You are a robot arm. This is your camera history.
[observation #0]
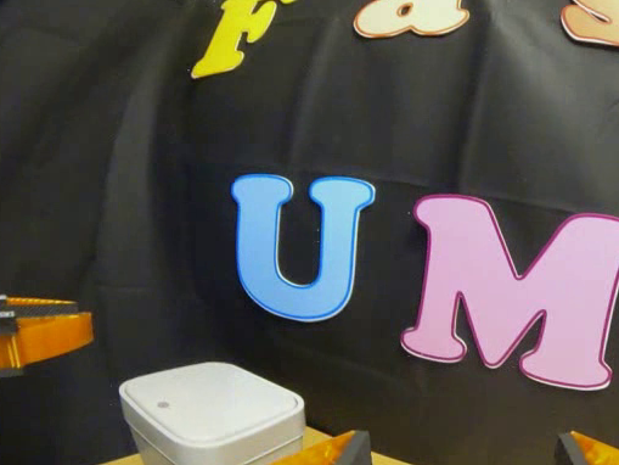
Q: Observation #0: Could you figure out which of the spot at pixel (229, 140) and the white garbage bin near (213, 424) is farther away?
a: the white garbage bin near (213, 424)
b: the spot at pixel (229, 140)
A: b
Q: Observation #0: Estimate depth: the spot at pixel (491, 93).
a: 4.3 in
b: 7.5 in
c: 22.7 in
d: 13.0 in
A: c
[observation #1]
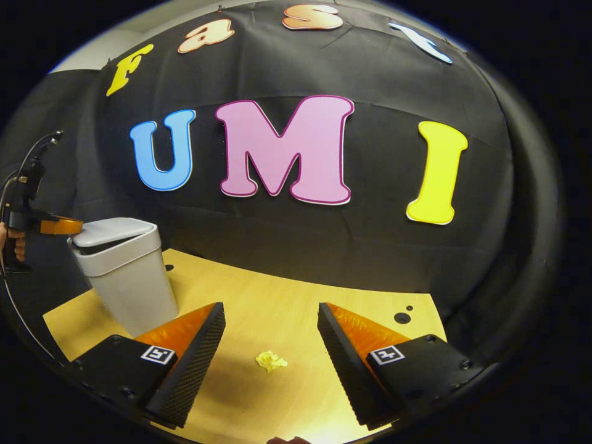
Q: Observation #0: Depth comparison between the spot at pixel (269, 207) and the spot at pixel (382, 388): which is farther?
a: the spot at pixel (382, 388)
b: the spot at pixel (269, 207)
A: b
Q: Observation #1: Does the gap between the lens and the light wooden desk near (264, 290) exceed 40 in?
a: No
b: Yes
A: a
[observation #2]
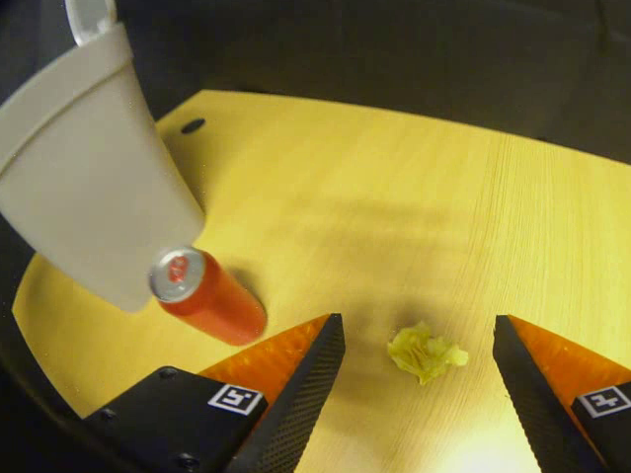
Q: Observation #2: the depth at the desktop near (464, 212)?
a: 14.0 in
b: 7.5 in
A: a
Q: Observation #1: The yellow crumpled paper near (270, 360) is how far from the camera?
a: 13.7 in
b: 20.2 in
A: a
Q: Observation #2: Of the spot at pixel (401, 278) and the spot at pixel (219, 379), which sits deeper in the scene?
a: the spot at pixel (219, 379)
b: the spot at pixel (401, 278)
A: b
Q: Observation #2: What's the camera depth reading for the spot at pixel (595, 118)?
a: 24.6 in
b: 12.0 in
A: b
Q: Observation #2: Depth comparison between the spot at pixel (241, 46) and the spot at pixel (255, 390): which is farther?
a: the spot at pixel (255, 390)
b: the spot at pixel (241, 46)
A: b
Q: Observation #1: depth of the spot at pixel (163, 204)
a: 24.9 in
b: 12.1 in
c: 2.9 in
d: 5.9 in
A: a
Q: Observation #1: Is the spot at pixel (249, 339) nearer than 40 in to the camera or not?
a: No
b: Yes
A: b
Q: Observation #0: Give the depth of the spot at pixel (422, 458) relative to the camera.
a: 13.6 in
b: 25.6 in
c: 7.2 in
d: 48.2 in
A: b
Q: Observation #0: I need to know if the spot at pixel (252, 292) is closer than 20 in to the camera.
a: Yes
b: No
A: b
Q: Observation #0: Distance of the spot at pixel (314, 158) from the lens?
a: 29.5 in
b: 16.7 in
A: a
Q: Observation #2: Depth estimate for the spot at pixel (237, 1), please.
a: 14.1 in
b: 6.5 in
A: a
